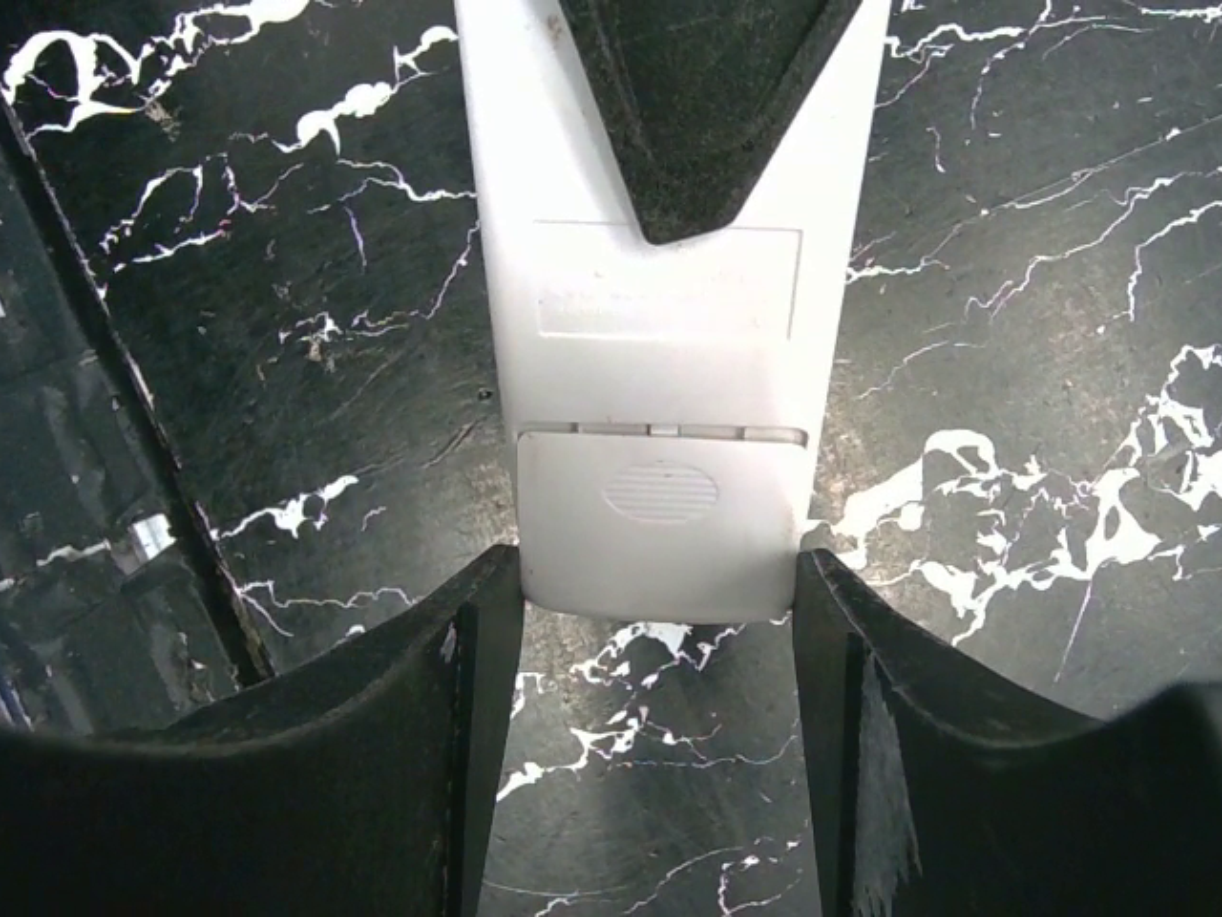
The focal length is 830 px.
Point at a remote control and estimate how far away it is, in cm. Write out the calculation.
Pixel: (655, 365)
Edge pixels: (491, 312), (841, 312)
Size in pixels = 841 - 491 = 350 px
True size ~ 5.1 cm
Depth = focal length * true size / size in pixels = 830 * 5.1 / 350 = 12.1 cm
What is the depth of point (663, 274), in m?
0.12
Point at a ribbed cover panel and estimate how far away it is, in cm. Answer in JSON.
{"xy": [655, 518], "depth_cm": 13.8}
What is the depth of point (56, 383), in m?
0.23
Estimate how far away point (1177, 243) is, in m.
0.24
